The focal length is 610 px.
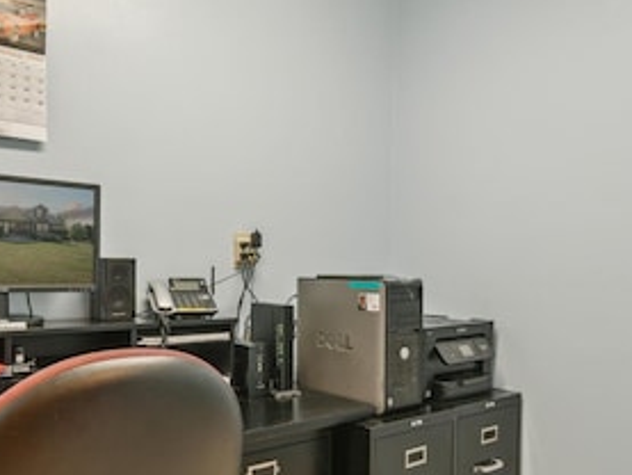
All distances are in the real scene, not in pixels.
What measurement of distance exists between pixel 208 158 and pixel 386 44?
1197mm

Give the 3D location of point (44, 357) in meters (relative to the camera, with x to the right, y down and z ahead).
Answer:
(-0.82, 0.37, 1.77)

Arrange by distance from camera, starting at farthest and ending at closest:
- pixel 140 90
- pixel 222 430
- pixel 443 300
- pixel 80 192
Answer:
pixel 443 300
pixel 140 90
pixel 80 192
pixel 222 430

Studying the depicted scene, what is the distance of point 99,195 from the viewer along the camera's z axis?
1.90 meters

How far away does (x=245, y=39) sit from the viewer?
2529 mm

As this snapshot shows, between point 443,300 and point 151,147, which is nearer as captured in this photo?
point 151,147

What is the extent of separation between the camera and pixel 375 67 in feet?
9.86

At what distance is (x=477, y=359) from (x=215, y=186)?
1.23 m

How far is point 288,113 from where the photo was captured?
104 inches

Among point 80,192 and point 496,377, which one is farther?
point 496,377

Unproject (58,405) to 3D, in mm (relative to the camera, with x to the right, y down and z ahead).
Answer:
(-284, 186, 642)

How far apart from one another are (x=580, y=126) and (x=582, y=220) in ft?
1.13

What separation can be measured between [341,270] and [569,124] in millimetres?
1105

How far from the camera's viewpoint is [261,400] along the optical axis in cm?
200

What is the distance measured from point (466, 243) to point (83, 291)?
5.19 ft

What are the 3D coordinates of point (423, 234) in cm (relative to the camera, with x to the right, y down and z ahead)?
(49, 0, 283)

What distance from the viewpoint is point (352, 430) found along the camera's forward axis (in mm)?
1890

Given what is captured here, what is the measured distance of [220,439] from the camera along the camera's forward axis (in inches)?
31.3

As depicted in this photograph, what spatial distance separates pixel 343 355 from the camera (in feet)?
6.84

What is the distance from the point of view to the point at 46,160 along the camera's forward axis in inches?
77.8

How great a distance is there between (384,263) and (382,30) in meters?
1.13

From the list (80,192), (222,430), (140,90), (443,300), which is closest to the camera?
(222,430)

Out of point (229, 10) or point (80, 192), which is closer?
point (80, 192)
